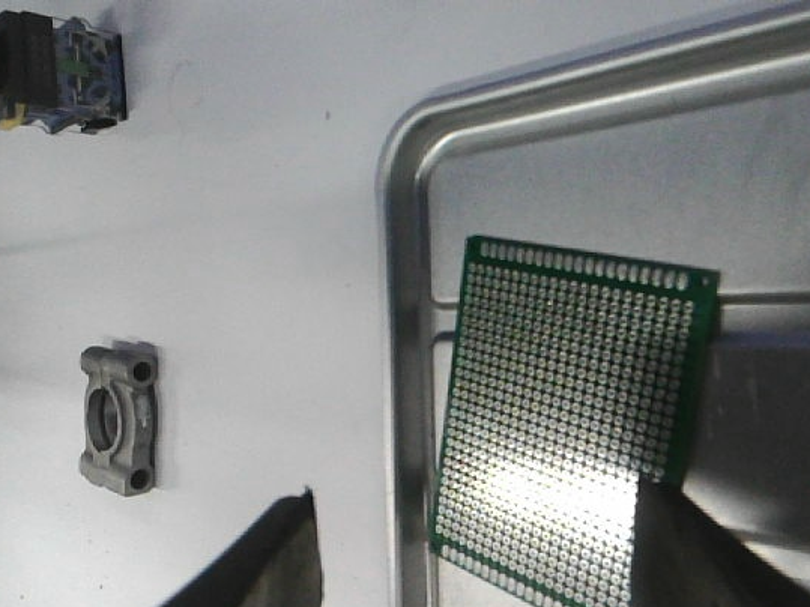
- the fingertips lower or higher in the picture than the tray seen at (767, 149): lower
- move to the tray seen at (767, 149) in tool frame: right by 5.1 centimeters, then up by 5.7 centimeters, then forward by 3.8 centimeters
